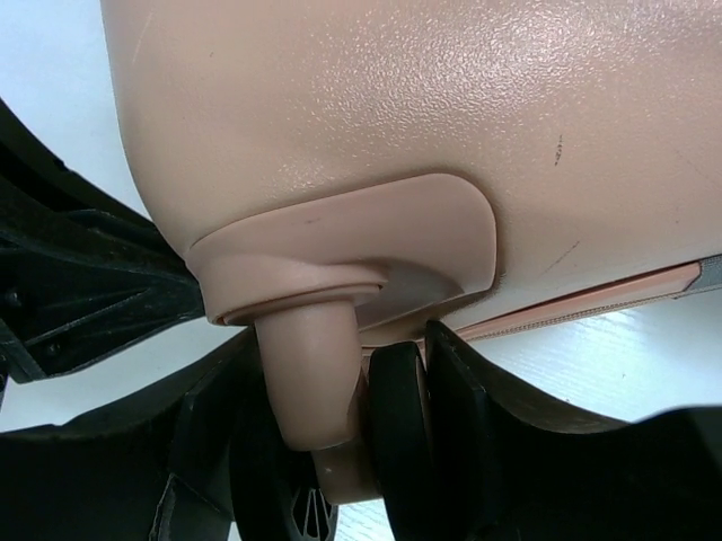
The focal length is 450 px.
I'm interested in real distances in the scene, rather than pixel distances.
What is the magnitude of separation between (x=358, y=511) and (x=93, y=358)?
18.6cm

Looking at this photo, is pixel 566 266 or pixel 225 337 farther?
pixel 225 337

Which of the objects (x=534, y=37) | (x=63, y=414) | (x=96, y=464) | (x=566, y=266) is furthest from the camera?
(x=63, y=414)

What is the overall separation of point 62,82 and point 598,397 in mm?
463

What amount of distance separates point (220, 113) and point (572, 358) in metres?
0.266

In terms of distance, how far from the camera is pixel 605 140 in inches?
4.04

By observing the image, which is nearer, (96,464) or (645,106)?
(96,464)

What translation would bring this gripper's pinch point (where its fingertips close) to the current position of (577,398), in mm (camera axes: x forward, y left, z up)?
(129, -146, -62)

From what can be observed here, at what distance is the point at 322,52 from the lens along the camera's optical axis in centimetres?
9.6

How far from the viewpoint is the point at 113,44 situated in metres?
0.105

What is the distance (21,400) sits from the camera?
1.026 ft

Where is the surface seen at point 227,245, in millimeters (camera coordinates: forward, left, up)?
(107, 31, 6)

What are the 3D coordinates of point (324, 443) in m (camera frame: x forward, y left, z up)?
(0.111, 0.008, -0.043)

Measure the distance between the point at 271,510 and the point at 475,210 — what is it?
85 millimetres

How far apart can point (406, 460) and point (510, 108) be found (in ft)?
0.273

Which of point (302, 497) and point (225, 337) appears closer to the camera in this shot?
point (302, 497)

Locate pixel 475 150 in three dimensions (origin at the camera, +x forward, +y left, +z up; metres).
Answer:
(0.101, -0.027, 0.027)

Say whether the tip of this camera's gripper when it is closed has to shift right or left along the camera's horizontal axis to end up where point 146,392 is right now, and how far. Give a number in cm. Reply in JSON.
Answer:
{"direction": "left", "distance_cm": 3.6}

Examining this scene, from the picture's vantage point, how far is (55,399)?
1.020 feet

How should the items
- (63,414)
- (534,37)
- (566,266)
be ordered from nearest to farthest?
(534,37), (566,266), (63,414)

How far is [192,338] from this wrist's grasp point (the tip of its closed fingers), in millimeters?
198

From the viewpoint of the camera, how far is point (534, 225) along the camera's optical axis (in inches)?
4.35

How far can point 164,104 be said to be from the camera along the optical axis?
0.332 feet

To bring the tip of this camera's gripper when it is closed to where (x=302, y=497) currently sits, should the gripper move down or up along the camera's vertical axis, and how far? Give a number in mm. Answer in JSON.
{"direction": "down", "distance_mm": 41}

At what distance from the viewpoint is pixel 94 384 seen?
1.020 feet

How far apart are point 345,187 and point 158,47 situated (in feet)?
0.169

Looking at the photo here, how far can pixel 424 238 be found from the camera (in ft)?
0.358
